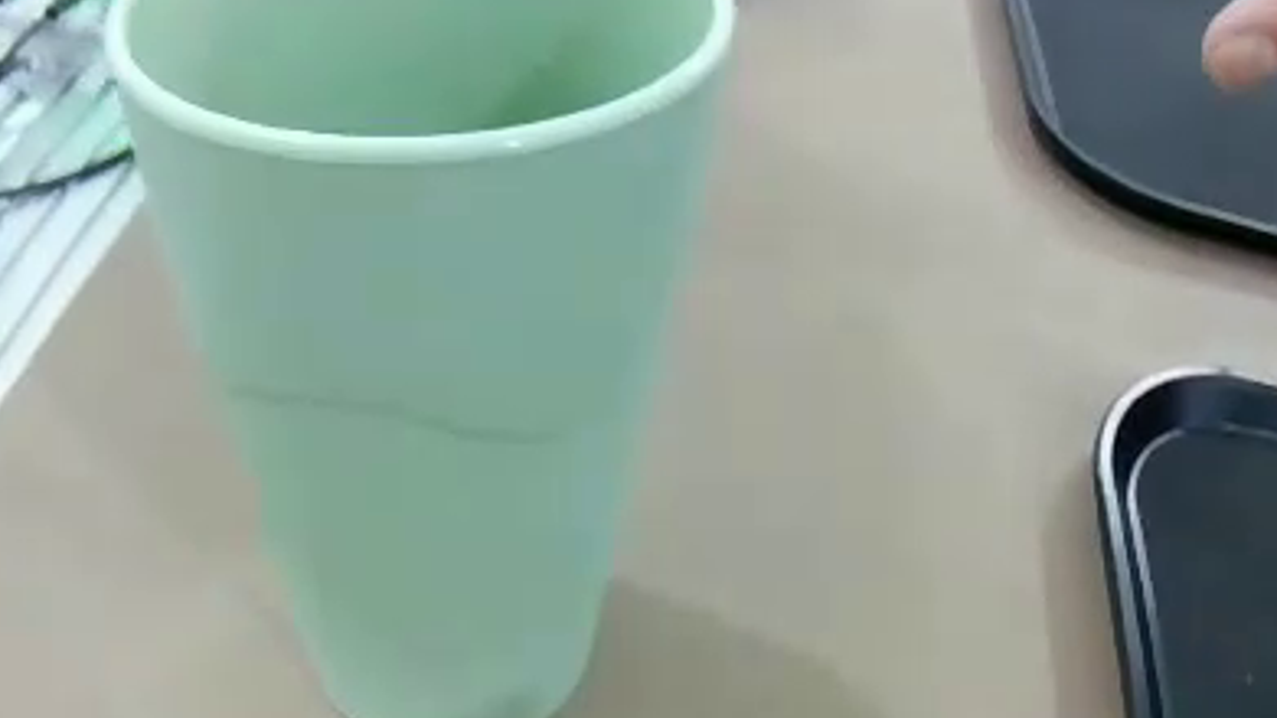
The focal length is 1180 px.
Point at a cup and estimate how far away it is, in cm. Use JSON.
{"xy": [426, 318], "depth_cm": 14.4}
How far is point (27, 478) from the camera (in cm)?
30.1
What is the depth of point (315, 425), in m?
0.164
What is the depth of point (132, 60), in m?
0.135
